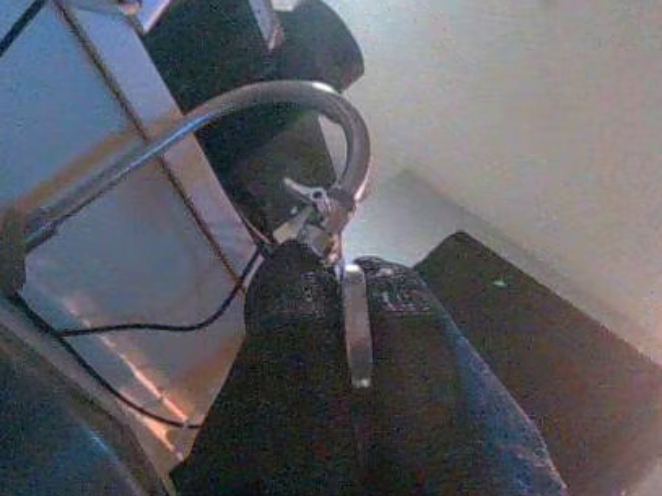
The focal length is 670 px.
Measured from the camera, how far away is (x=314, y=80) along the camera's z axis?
2.608 ft

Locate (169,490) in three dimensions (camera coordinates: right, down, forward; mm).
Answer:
(-165, 247, 662)

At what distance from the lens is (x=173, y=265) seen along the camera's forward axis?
2.272 feet

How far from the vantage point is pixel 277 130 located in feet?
2.393

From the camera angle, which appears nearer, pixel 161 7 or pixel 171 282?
pixel 161 7

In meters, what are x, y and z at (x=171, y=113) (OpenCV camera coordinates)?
(-0.140, -0.118, 0.564)

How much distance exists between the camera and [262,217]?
0.762 metres

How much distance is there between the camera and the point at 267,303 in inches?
3.10

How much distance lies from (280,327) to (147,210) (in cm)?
58.0

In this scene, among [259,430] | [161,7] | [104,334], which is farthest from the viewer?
[104,334]

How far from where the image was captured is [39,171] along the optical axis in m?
0.519

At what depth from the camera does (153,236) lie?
25.63 inches

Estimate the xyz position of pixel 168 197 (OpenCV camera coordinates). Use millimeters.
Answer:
(-160, -49, 631)

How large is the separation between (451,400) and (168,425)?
72.6cm

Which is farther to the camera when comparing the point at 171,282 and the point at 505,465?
the point at 171,282

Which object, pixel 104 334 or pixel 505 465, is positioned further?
pixel 104 334

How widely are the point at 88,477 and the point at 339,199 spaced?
358mm

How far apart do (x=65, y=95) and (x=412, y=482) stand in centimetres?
51.0

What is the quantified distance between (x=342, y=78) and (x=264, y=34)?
0.159m

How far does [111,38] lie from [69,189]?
13.6 centimetres

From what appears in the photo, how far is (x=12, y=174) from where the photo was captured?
505 mm

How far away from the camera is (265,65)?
0.716 m

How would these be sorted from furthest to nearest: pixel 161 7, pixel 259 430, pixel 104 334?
pixel 104 334 → pixel 161 7 → pixel 259 430
